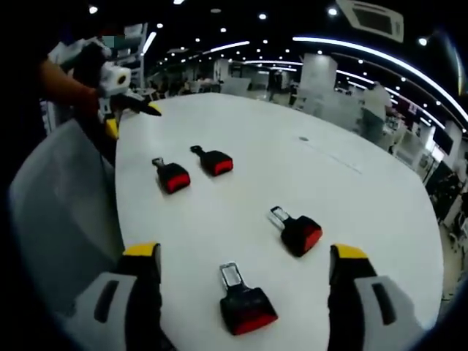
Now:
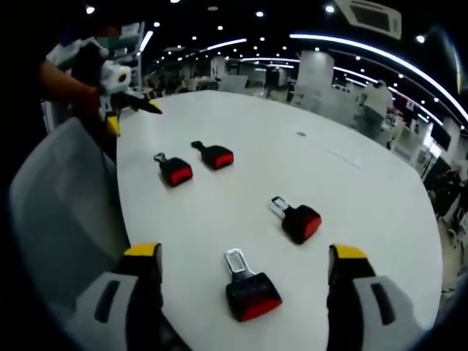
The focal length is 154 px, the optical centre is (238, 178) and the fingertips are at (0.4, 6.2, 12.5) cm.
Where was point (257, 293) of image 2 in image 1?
[252, 307]
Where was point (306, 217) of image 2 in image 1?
[306, 229]
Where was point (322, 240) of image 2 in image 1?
[321, 252]
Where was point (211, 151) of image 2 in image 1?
[210, 156]
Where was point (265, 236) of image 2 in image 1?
[264, 248]
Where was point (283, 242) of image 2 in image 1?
[281, 254]
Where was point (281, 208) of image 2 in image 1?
[280, 218]
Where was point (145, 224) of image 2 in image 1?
[142, 230]
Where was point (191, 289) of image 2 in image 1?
[187, 299]
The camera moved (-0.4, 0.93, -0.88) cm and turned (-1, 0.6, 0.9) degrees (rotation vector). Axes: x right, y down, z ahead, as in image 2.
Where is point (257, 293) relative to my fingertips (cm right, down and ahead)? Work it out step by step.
In image 1: (252, 307)
Lens distortion: too large to triangulate
Estimated depth: about 11.9 cm
Right of the camera: about 1.8 cm
Down from the camera: about 11.2 cm
From the fingertips = (right, down, depth) - fingertips = (1.8, 11.2, 11.9) - (0.4, 6.2, 12.5) = (1.4, 5.0, -0.6) cm
Between the fingers? no
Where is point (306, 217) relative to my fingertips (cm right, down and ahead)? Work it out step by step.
In image 1: (306, 229)
Lens distortion: too large to triangulate
Estimated depth: about 19.3 cm
Right of the camera: about 9.4 cm
Down from the camera: about 5.3 cm
From the fingertips = (right, down, depth) - fingertips = (9.4, 5.3, 19.3) - (0.4, 6.2, 12.5) = (9.0, -0.9, 6.8) cm
Between the fingers? no
